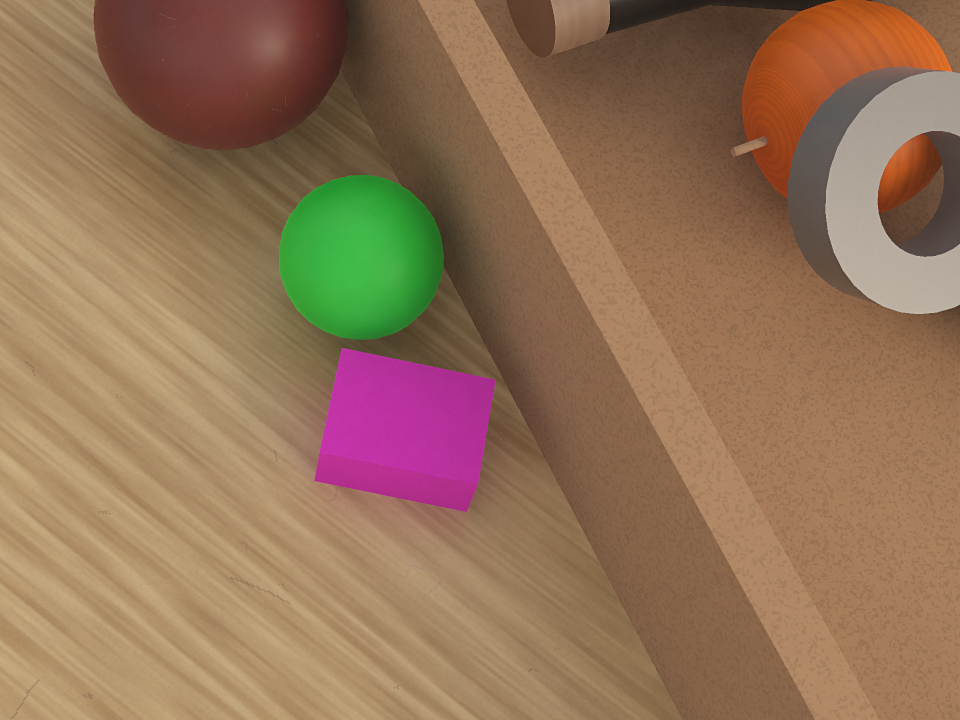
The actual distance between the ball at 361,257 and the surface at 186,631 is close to 4 in.
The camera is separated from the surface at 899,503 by 20 in.
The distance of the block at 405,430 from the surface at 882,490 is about 5 in.
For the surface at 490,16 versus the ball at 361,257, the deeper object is the surface at 490,16.
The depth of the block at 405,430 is 18 in.
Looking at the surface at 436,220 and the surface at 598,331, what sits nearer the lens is the surface at 598,331.
